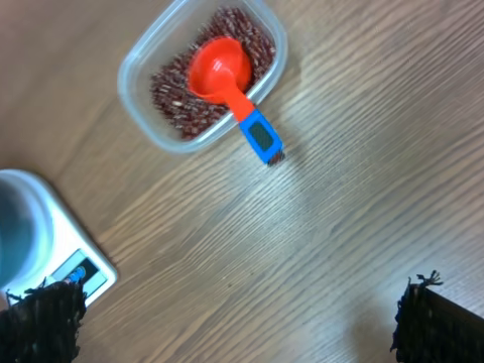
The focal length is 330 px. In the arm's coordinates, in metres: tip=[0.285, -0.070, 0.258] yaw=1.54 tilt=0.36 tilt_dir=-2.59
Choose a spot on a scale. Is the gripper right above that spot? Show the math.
Scale: at (66, 258)
Going straight down, the gripper lands at: (295, 181)
Gap right in the image ≈ -0.286 m
Gap up in the image ≈ -0.107 m
Image right, in the arm's axes = (cos(yaw), sin(yaw)) = (cos(1.54), sin(1.54)) = (0.031, 1.000)
Image up, in the arm's axes = (-sin(yaw), cos(yaw)) = (-1.000, 0.031)
Move = gap right × image right + gap up × image up = -0.286 × (0.031, 1.000) + (-0.107) × (-1.000, 0.031) = (0.098, -0.289) m
Target = tip + move = (0.285, -0.070) + (0.098, -0.289) = (0.383, -0.359) m
Distance to move = √(0.098² + (-0.289)²) = 0.305 m
Lined up (within 0.02 m)? 0.305 ≥ 0.02, so no
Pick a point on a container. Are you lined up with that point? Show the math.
Container: at (170, 34)
Going straight down, the gripper lands at: (295, 181)
Gap right in the image ≈ -0.121 m
Gap up in the image ≈ 0.147 m
Image right, in the arm's axes = (cos(yaw), sin(yaw)) = (cos(1.54), sin(1.54)) = (0.031, 1.000)
Image up, in the arm's axes = (-sin(yaw), cos(yaw)) = (-1.000, 0.031)
Move = gap right × image right + gap up × image up = -0.121 × (0.031, 1.000) + 0.147 × (-1.000, 0.031) = (-0.151, -0.116) m
Target = tip + move = (0.285, -0.070) + (-0.151, -0.116) = (0.134, -0.186) m
Distance to move = √((-0.151)² + (-0.116)²) = 0.190 m
Lined up (within 0.02 m)? 0.190 ≥ 0.02, so no
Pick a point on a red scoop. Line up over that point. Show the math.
Red scoop: at (220, 66)
Going straight down, the gripper lands at: (295, 181)
Gap right in the image ≈ -0.073 m
Gap up in the image ≈ 0.116 m
Image right, in the arm's axes = (cos(yaw), sin(yaw)) = (cos(1.54), sin(1.54)) = (0.031, 1.000)
Image up, in the arm's axes = (-sin(yaw), cos(yaw)) = (-1.000, 0.031)
Move = gap right × image right + gap up × image up = -0.073 × (0.031, 1.000) + 0.116 × (-1.000, 0.031) = (-0.118, -0.069) m
Target = tip + move = (0.285, -0.070) + (-0.118, -0.069) = (0.167, -0.139) m
Distance to move = √((-0.118)² + (-0.069)²) = 0.137 m
Lined up before the move (within 0.02 m)? 0.137 ≥ 0.02, so no
